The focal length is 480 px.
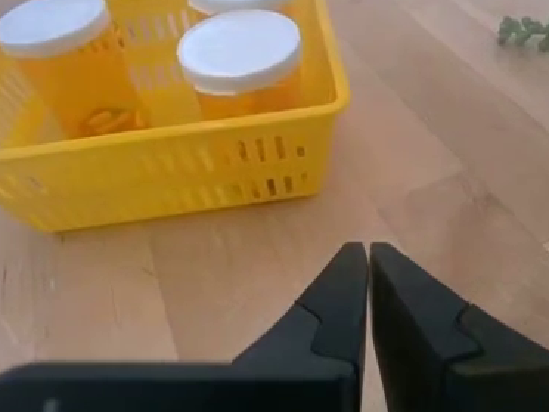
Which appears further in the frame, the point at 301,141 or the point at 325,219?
the point at 325,219

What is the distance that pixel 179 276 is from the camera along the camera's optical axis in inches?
7.83

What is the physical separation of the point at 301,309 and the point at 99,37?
0.597 ft

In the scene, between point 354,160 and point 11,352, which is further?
point 354,160

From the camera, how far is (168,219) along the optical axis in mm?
219

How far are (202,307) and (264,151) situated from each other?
64 mm

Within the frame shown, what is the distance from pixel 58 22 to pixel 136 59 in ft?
0.182

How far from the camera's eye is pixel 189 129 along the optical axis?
173 mm

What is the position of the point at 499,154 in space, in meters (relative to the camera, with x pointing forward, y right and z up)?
(0.215, 0.106, 0.024)

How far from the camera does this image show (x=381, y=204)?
207mm

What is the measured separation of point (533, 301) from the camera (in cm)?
16.7

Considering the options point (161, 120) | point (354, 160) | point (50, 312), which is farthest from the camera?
point (161, 120)

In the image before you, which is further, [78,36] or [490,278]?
[78,36]

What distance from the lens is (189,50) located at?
0.593 feet

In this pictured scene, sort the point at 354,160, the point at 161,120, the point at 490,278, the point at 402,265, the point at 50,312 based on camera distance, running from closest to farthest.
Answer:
the point at 402,265
the point at 490,278
the point at 50,312
the point at 354,160
the point at 161,120

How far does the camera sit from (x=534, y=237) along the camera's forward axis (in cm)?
18.4

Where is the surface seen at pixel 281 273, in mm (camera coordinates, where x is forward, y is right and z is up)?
(192, 3, -27)

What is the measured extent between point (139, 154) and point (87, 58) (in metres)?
0.063

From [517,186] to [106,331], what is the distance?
6.99 inches

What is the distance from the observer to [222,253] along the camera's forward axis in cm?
20.3

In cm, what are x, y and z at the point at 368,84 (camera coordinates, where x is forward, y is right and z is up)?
(26.3, 5.3, 6.8)

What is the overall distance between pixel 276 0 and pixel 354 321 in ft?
0.535

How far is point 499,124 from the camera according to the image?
0.746 feet
